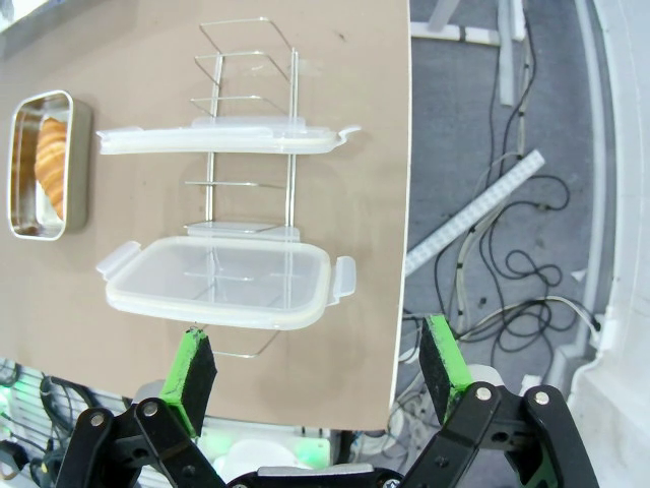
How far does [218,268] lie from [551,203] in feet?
4.26

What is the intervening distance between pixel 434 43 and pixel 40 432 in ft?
5.59

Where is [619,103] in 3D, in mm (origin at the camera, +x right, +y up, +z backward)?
(1139, 577, -1020)

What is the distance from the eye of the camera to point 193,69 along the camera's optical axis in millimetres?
375

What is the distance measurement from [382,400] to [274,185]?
275mm

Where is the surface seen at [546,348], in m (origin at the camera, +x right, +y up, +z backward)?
(0.895, -0.386, -1.275)

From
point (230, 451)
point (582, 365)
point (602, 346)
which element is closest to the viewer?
point (230, 451)

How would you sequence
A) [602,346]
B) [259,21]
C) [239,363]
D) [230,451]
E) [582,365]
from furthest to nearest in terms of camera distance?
[582,365] → [602,346] → [230,451] → [239,363] → [259,21]

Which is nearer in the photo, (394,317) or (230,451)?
(394,317)

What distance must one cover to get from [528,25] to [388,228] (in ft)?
4.36

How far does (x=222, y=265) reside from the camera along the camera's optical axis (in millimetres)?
330

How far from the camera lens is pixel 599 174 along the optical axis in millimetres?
1149

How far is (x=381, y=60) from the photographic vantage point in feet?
1.17

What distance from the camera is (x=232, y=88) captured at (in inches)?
14.73

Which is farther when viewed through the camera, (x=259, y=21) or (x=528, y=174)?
(x=528, y=174)

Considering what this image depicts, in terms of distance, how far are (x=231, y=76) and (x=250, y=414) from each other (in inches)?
15.90

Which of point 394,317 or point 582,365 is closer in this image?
point 394,317

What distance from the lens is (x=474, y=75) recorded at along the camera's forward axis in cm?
115.1

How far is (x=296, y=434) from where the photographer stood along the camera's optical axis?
58.8cm

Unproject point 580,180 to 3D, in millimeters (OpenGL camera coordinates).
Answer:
(984, 277, -1172)

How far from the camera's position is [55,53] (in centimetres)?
38.3

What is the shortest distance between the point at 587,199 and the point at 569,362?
2.212 ft

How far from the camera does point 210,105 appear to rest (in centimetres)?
37.9
